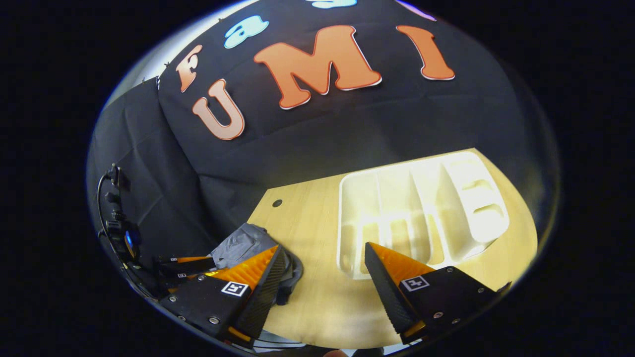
Query: Can you tell me which is farther away, the point at <308, 243> or the point at <425, 250>?
Result: The point at <308, 243>.
Query: Give an estimate of the distance between the point at <425, 250> and the point at <335, 282>. Answer in inches.
Result: ~9.6 in.
Query: How much distance separates the camera from the point at <239, 270>? Answer in inches.
Result: ~3.5 in.
Query: I need to know if the point at <331, 145> is closer than 10 in to the camera.
Result: No.
